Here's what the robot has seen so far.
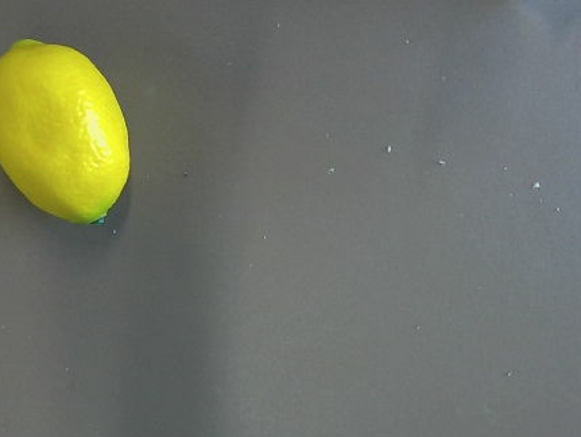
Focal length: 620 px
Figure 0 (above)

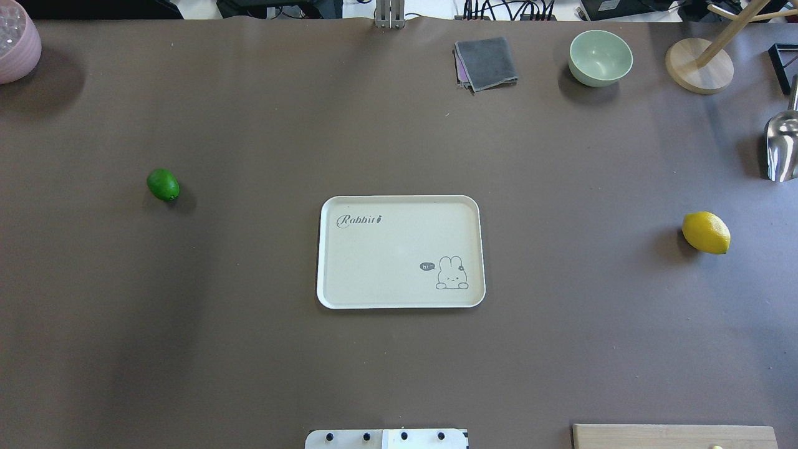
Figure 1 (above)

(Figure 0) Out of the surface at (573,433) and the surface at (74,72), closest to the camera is the surface at (74,72).
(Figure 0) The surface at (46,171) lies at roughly 28.3 centimeters from the camera.
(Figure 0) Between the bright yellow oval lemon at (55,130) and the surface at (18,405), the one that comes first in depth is the bright yellow oval lemon at (55,130).
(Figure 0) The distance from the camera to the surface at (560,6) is 33.2 centimeters.
